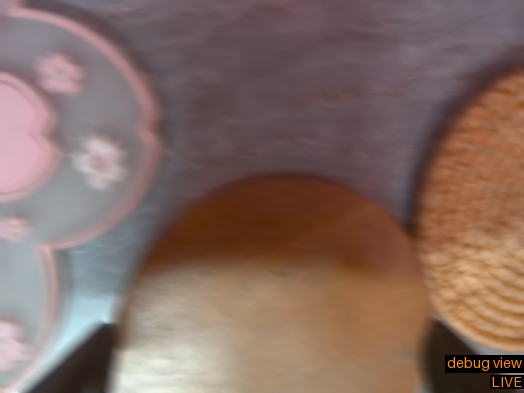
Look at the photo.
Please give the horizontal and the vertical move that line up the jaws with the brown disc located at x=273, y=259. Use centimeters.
right: 0.2 cm / up: 1.5 cm
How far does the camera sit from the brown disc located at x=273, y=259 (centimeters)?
roughly 10.4 cm
